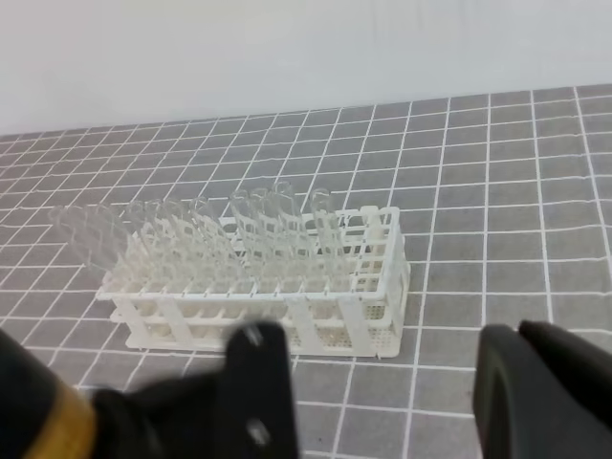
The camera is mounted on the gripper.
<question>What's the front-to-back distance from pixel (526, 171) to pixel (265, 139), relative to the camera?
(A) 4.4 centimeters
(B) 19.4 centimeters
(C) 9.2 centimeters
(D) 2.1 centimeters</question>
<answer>B</answer>
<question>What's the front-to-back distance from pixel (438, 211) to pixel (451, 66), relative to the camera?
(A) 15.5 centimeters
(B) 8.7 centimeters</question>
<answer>A</answer>
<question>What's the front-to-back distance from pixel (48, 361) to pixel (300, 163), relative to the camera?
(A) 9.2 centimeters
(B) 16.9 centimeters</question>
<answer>B</answer>
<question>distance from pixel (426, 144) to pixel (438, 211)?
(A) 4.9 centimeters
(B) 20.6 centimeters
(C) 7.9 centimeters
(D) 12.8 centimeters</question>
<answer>D</answer>
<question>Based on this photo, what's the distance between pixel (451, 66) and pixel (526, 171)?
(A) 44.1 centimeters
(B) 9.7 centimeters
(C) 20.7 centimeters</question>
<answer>C</answer>
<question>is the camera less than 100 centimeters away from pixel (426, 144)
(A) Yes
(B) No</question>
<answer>A</answer>
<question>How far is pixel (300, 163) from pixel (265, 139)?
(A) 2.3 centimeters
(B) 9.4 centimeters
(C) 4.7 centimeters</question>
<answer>B</answer>
